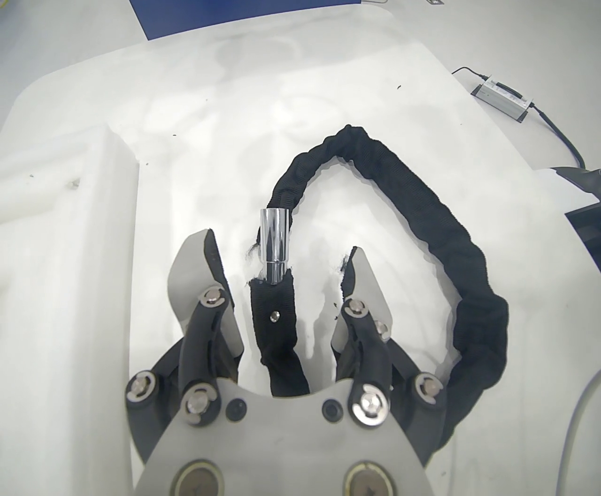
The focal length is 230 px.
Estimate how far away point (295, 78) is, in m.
0.27
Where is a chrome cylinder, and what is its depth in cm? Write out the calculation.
Pixel: (274, 219)
Edge pixels: (273, 284), (274, 208)
Size in the image = √((274 − 273)² + (284 − 208)²) = 76 px
Real size ≈ 4.9 cm
Distance = focal length × real size / size in the image = 230 × 4.9 / 76 = 14.8 cm
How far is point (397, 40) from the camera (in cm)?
28.8
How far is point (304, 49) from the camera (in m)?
0.29
